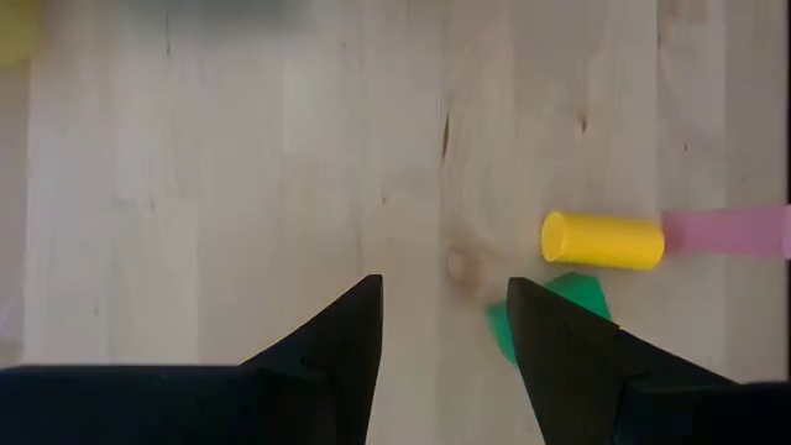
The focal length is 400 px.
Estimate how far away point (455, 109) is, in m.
0.24
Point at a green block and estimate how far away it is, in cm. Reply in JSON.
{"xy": [577, 286], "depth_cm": 22.2}
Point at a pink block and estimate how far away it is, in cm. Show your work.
Location: (748, 230)
Endpoints: (726, 209), (726, 252)
Apparent span = 252 - 209 = 43 px
True span: about 2.2 cm
Depth = focal length * true span / apparent span = 400 * 2.2 / 43 = 20.5 cm
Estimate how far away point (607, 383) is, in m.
0.06
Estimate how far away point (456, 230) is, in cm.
24.3
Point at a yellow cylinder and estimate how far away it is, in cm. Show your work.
Location: (595, 240)
Endpoints: (600, 264), (605, 216)
Apparent span = sqrt((605 - 600)^2 + (264 - 216)^2) = 48 px
True span: about 2.7 cm
Depth = focal length * true span / apparent span = 400 * 2.7 / 48 = 22.5 cm
